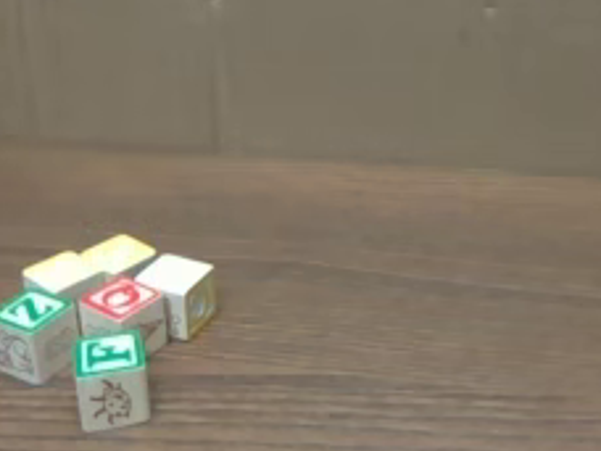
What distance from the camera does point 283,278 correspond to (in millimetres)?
499

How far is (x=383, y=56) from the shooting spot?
2.010 feet

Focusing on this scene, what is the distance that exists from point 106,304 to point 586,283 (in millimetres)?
269

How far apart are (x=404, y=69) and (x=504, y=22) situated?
0.078 meters

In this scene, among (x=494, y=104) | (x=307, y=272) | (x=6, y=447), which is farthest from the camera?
(x=494, y=104)

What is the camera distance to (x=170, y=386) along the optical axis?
410 millimetres

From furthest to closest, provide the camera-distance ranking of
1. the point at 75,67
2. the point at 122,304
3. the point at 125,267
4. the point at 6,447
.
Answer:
the point at 75,67
the point at 125,267
the point at 122,304
the point at 6,447

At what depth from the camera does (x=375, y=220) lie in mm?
564

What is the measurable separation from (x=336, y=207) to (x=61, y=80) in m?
0.247

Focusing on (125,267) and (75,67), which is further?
(75,67)

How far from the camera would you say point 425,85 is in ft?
2.022

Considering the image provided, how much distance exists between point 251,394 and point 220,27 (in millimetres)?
315

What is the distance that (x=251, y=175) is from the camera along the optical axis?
62.6 cm

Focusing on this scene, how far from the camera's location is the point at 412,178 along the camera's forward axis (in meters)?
0.625

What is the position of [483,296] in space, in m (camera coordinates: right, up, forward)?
(0.103, -0.040, 0.480)

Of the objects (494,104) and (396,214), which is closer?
(396,214)

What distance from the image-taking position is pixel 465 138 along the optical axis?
629 mm

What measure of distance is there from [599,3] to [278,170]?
25.4 centimetres

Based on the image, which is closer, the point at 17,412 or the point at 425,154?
the point at 17,412

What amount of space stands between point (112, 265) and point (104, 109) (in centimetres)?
24.8

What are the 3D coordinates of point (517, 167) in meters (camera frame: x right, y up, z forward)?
(0.162, 0.044, 0.631)

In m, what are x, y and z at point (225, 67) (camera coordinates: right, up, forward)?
(-0.055, 0.119, 0.636)

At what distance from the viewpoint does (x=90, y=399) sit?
375 millimetres
